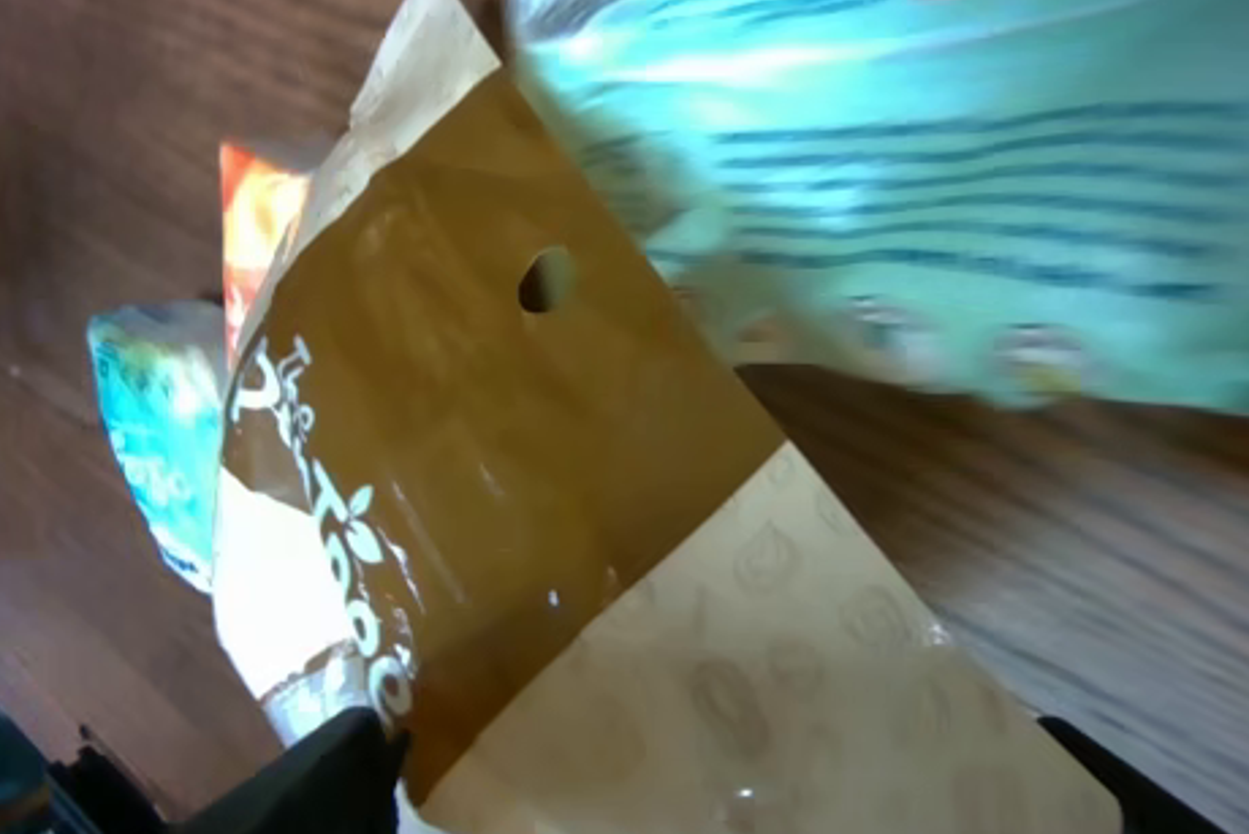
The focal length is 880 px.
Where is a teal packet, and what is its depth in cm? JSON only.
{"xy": [156, 343], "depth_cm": 19.3}
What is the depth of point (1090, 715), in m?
0.134
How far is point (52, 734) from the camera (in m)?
0.445
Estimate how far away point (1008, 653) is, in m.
0.139
